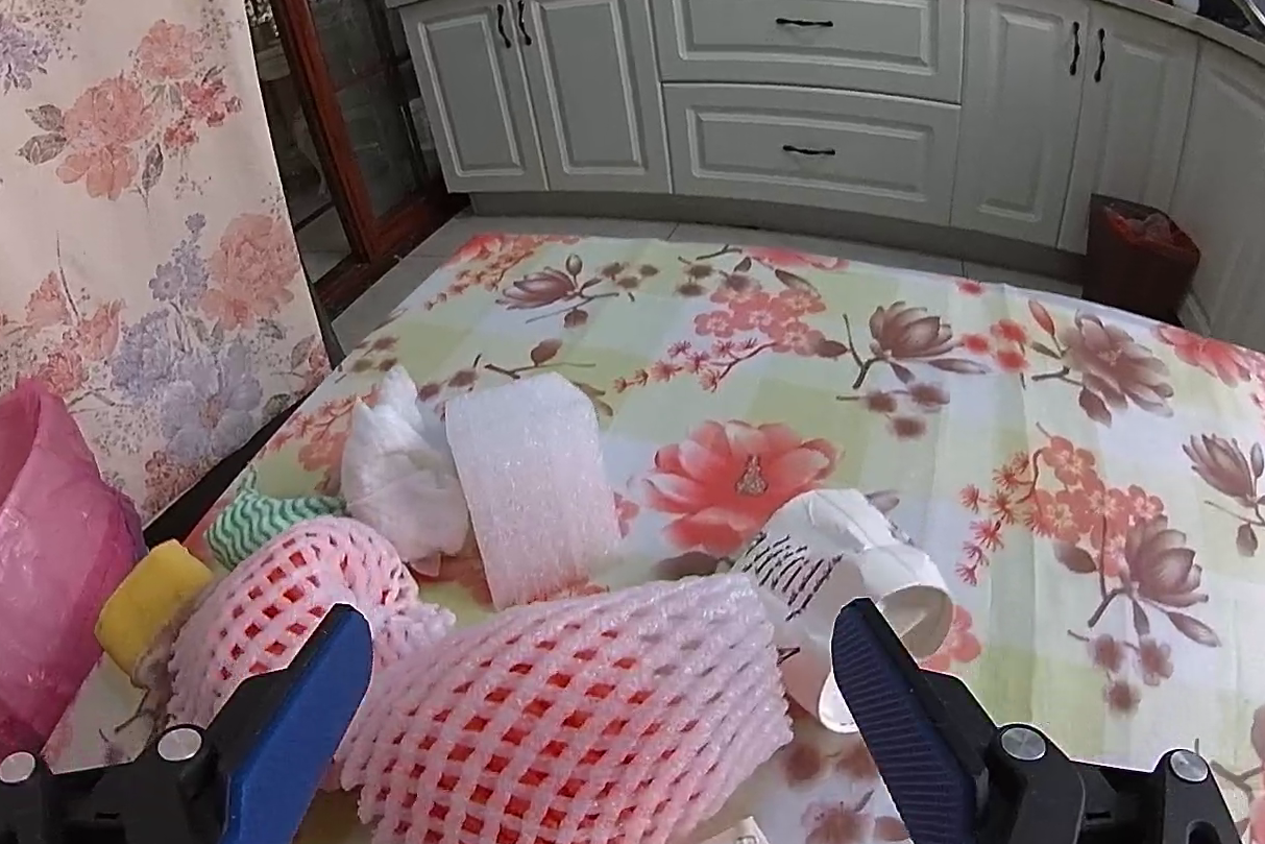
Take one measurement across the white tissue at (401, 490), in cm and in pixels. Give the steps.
Real span ≈ 7.2 cm
Endpoints: (375, 401), (427, 574)
Span in the image = √((427 - 375)² + (574 - 401)²) = 181 px
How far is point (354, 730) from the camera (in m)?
0.151
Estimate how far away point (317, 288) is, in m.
1.764
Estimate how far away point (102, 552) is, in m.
0.287
